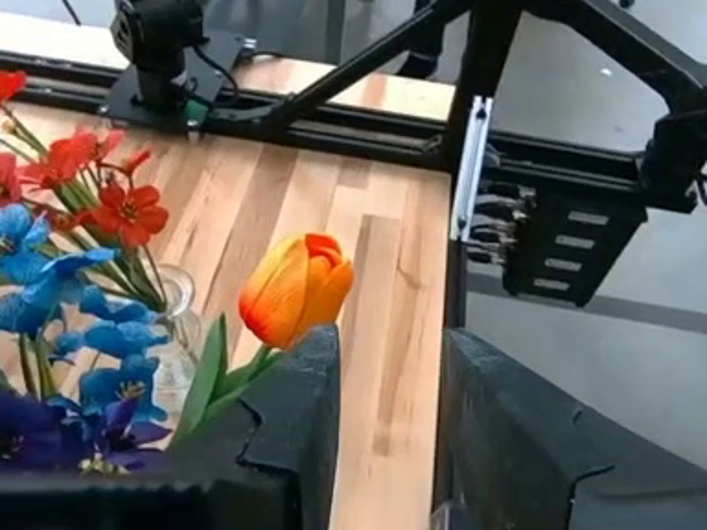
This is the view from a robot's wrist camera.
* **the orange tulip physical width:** 4.2 cm
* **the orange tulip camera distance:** 19.6 cm
